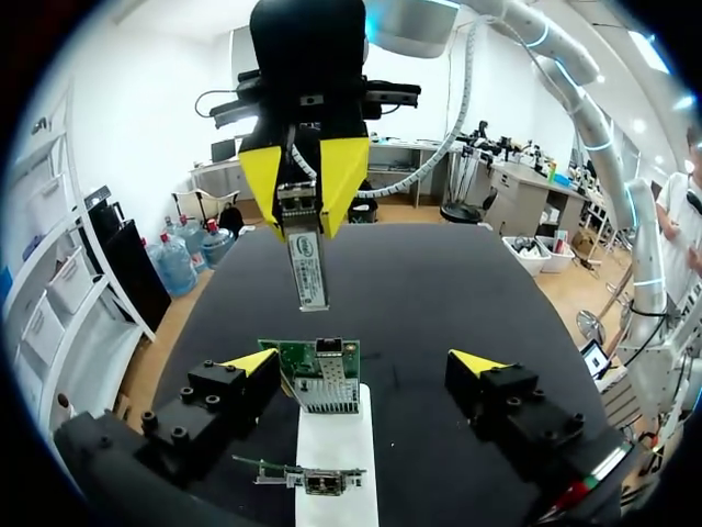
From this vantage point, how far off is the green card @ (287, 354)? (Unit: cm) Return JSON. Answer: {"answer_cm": 14.2}
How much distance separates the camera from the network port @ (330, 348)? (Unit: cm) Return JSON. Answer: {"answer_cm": 13.1}
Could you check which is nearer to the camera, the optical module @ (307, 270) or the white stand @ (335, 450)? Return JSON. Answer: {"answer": "optical module"}
